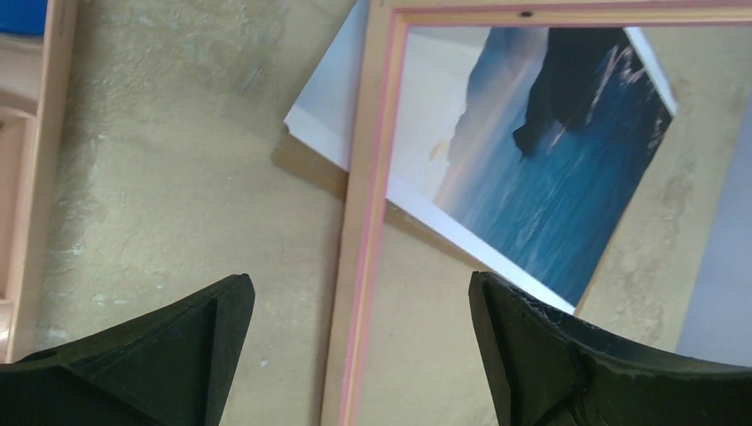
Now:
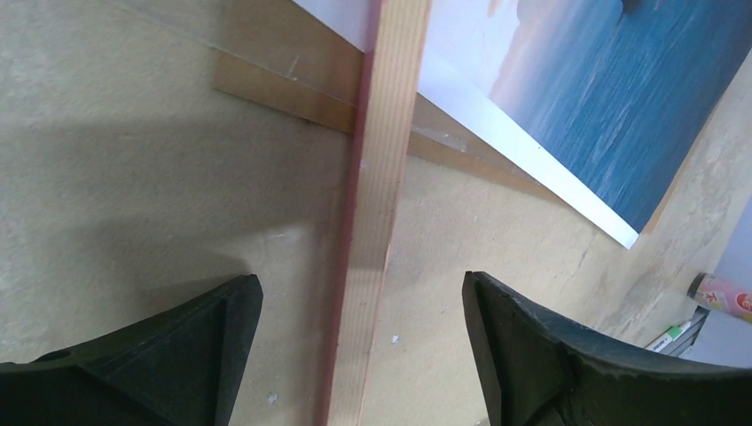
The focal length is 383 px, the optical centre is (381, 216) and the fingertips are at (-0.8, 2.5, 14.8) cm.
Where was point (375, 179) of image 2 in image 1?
[361, 230]
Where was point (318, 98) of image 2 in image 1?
[324, 178]
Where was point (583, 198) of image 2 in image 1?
[512, 270]
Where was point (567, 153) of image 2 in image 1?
[494, 239]
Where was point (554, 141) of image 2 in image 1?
[483, 230]
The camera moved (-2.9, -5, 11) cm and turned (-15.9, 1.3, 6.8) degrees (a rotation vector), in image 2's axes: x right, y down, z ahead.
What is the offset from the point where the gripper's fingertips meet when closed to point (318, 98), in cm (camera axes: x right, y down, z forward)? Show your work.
Match in image 1: (324, 178)
Lens distortion: small
Without the rotation = (324, 178) rotated by (15.9, -1.3, -6.8) degrees = (300, 73)
Disparity in y = 73 − 98 = -25 px
Pixels from centre = 73 − 216 = -143 px
Depth = (focal length × move down − pixels from centre × move ahead) / disparity = (383 × (-5) − (-143) × 11) / (-25) = (-1915 − (-1573)) / (-25) = -342 / (-25) = 13.7 cm
Right of the camera = (x − centre x) × depth / focal length = (318 − 381) × 13.7 / 383 = -2.3 cm
Down from the camera = (y − centre y) × depth / focal length = (98 − 216) × 13.7 / 383 = -4.2 cm
From the fingertips = (right, down, depth) − fingertips = (-2.3, -4.2, 13.7) − (-0.8, 2.5, 14.8) = (-1.5, -6.7, -1.1) cm
Between the fingers? no
